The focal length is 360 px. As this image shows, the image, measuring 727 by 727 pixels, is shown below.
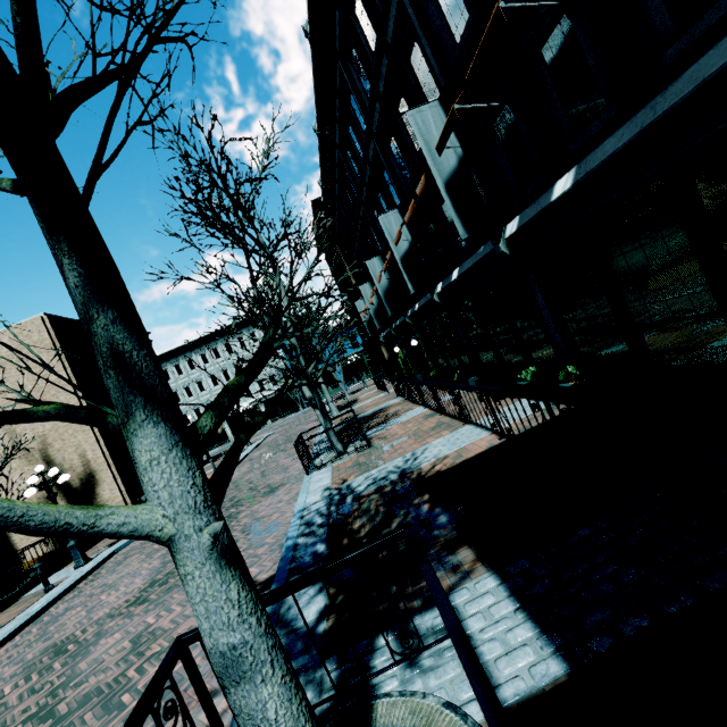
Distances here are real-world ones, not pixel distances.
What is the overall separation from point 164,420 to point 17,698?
7483 millimetres

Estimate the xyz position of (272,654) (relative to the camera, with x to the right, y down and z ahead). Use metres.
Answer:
(-0.46, 1.48, 1.85)

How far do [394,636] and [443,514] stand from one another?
205 centimetres

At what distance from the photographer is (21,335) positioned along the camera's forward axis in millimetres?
19312

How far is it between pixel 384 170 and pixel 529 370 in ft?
30.6

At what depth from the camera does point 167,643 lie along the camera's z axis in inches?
206

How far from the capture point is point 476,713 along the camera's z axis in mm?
2391

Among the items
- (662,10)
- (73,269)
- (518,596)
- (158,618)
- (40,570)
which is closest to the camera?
(73,269)

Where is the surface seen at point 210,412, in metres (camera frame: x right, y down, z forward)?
(-0.89, 0.29, 2.12)

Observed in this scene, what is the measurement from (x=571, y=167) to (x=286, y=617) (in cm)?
753

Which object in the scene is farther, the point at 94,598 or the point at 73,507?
the point at 94,598

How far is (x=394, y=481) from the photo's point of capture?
7281 mm

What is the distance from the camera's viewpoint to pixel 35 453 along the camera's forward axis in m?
19.2

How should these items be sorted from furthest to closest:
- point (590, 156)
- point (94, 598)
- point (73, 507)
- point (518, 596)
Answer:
point (94, 598) → point (590, 156) → point (518, 596) → point (73, 507)

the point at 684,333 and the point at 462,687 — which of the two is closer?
the point at 462,687

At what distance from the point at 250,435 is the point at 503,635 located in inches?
99.3

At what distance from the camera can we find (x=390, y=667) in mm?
2939

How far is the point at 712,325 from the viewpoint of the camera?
4699 millimetres

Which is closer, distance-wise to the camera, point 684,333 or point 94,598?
point 684,333

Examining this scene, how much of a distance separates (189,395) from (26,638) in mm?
39892

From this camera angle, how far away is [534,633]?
9.07ft

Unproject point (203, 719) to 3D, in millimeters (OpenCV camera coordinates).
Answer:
(-1562, 3484, 3557)

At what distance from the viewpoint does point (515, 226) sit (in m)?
6.99
